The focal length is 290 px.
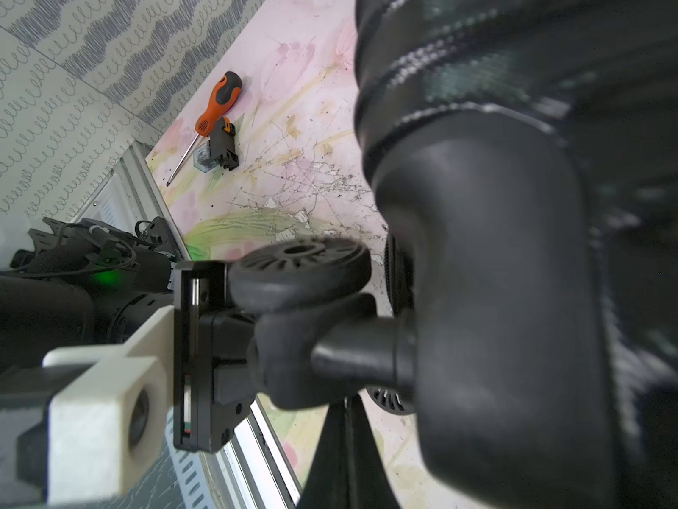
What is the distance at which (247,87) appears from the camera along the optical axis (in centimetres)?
44.5

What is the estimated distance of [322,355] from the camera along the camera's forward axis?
0.077m

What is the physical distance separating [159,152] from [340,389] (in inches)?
22.38

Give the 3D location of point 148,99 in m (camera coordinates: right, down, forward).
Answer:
(-0.347, -0.264, 0.518)

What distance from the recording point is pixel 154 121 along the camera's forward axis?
1.792 ft

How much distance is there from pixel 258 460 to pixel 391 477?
0.451 ft

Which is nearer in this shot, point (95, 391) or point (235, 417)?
point (95, 391)

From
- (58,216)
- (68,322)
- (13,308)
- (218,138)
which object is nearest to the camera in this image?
(13,308)

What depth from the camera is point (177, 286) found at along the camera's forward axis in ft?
0.533

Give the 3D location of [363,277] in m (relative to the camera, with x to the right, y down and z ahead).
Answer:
(0.008, 0.006, 0.087)

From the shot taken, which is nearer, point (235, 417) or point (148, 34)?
point (235, 417)

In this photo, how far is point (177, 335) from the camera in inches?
6.29

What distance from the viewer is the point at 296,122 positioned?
0.382m

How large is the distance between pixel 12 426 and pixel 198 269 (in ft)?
0.302

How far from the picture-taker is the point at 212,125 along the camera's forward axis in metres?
0.445

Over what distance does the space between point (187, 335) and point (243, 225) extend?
233mm

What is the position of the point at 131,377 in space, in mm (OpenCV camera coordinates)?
(-67, 37, 92)

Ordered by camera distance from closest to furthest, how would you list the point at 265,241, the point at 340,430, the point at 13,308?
1. the point at 340,430
2. the point at 13,308
3. the point at 265,241

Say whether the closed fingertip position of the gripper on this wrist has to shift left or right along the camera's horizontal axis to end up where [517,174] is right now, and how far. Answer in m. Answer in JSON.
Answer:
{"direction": "right", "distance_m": 0.029}

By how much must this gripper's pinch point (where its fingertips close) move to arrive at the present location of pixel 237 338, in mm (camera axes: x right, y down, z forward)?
(-57, -7, 59)

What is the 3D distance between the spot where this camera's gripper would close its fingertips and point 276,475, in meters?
0.245

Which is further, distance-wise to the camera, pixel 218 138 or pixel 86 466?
pixel 218 138

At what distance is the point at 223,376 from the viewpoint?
6.17 inches

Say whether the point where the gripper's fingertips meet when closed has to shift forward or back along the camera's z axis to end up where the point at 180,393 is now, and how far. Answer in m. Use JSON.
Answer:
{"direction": "forward", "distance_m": 0.061}

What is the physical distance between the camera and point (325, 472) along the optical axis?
69mm

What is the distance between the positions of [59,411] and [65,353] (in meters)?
0.028

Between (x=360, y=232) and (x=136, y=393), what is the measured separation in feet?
0.778
